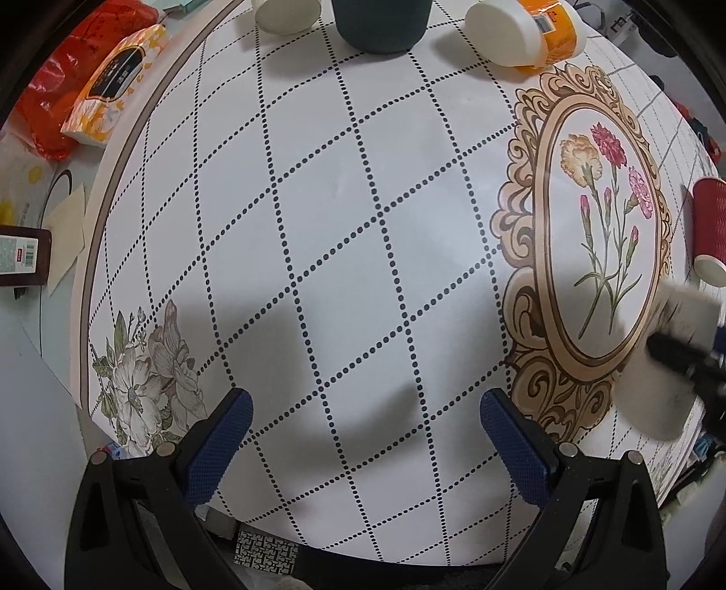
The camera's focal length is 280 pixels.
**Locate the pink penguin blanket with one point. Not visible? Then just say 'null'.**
null

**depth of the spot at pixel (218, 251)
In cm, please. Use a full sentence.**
The camera is separated from the spot at pixel (218, 251) by 15.4 centimetres.

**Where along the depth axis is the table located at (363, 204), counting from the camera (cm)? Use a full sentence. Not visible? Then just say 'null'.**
The camera is separated from the table located at (363, 204) by 15.0 centimetres.

